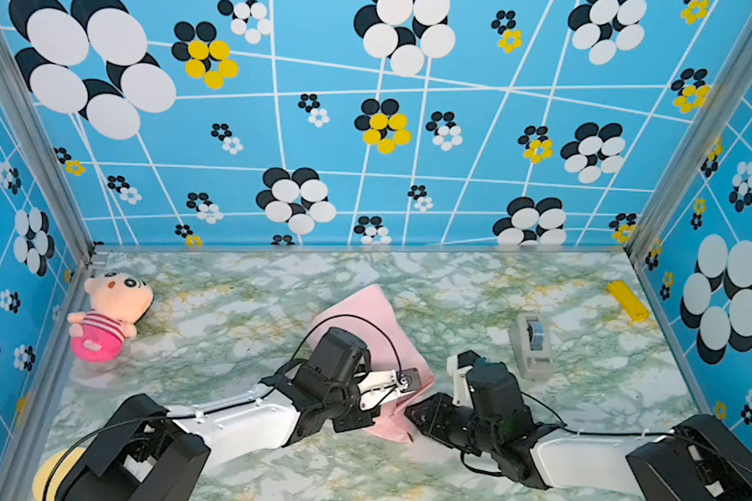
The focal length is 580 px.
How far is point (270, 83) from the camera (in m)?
0.994
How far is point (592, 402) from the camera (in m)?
0.997
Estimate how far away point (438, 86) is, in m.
0.986
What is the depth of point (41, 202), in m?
1.107
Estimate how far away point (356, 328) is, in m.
0.770
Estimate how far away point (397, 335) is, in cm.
100.3
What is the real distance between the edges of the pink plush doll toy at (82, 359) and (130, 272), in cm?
17.6
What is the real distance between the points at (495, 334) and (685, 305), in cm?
37.6
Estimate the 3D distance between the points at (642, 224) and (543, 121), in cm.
34.6
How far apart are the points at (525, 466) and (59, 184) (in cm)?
96.5
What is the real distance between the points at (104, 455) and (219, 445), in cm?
10.1
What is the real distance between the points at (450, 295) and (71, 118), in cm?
78.0
